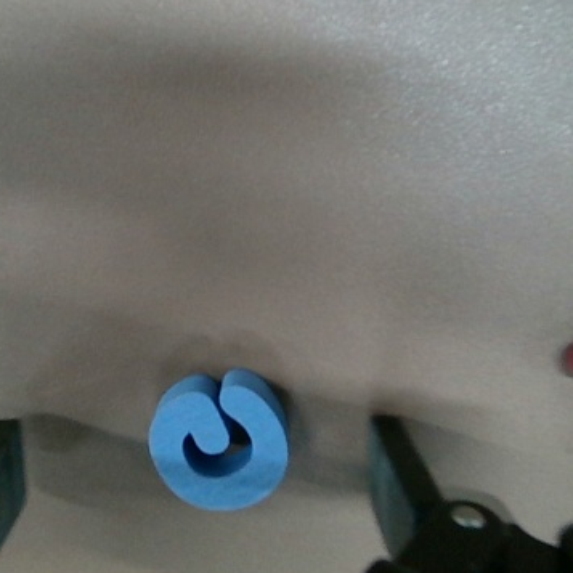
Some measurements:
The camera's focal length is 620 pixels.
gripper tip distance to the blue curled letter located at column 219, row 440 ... 0.024 metres
